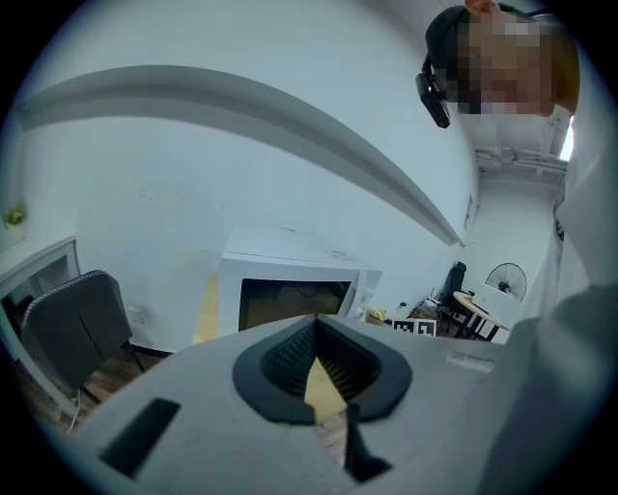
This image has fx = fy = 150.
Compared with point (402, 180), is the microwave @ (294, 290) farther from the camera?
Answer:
no
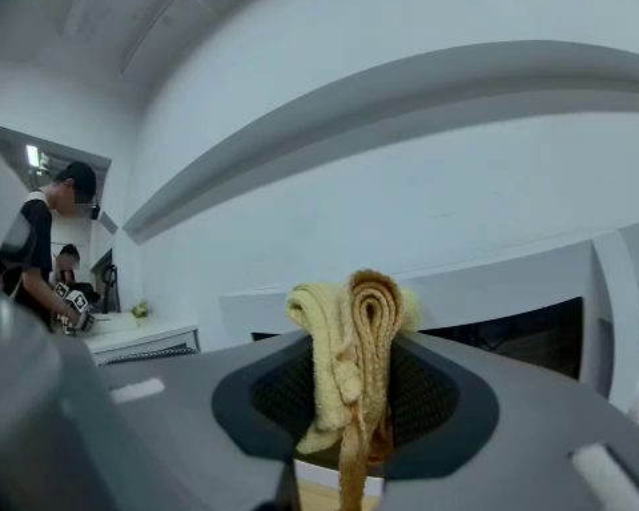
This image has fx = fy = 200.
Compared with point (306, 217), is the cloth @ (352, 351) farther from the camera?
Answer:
no
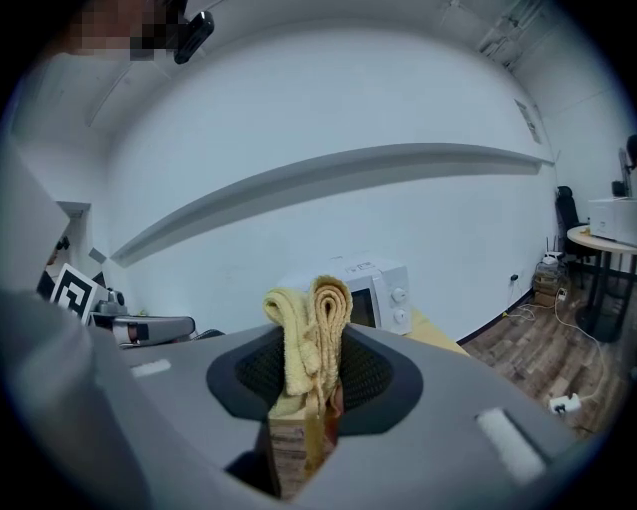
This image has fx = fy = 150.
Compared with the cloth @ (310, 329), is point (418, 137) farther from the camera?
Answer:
yes
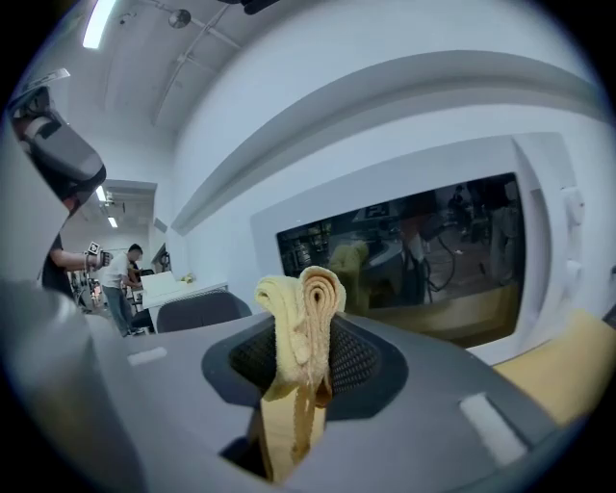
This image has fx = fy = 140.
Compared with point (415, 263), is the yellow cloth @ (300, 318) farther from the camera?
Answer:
no
